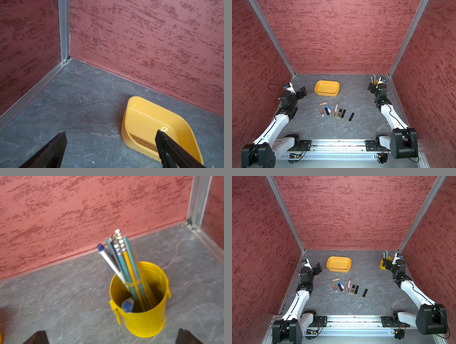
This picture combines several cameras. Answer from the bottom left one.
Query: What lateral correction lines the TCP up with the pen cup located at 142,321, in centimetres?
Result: 4.9 cm to the right.
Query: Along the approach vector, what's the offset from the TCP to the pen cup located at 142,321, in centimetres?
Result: 9.3 cm.
